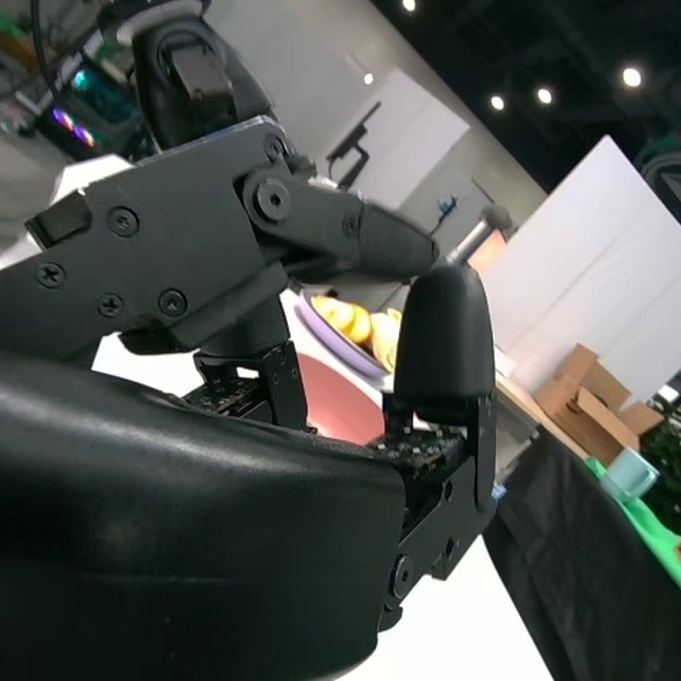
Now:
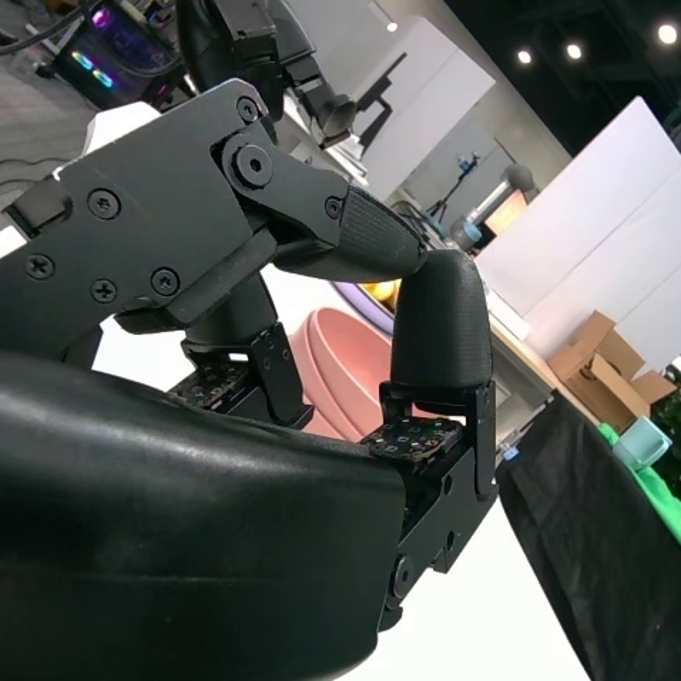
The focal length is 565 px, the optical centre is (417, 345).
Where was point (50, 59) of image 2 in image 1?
[31, 118]
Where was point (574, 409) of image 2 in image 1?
[560, 444]
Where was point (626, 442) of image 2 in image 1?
[612, 474]
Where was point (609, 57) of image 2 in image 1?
[578, 100]
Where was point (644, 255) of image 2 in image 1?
[623, 288]
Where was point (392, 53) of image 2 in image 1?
[368, 102]
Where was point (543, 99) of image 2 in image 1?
[517, 141]
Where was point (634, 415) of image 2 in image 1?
[622, 447]
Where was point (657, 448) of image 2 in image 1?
[643, 478]
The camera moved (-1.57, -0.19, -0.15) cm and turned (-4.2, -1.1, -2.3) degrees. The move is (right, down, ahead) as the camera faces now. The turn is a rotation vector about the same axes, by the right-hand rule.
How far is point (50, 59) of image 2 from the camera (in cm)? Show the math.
Match in image 1: (31, 118)
Lens distortion: small
Corrected for the turn = (31, 118) rotated by (4.2, 1.1, 2.3) degrees = (44, 56)
Disparity in x = 44 − 50 = -6 px, too small to triangulate
Estimated depth ≈ 235.1 cm
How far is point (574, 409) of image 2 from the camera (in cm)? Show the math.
Match in image 1: (560, 444)
Lens distortion: small
Corrected for the turn = (560, 444) rotated by (4.2, 1.1, 2.3) degrees = (567, 408)
Disparity in x = 567 − 574 = -7 px, too small to triangulate
Estimated depth ≈ 112.8 cm
